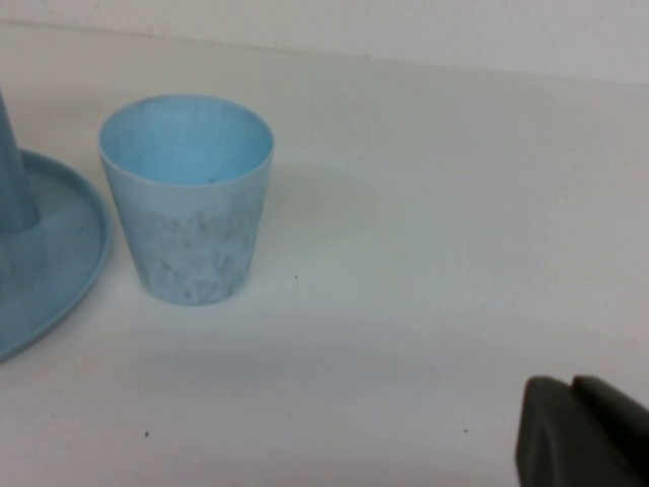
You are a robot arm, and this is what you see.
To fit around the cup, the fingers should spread 6.8 centimetres.
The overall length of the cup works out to 10.5 centimetres.
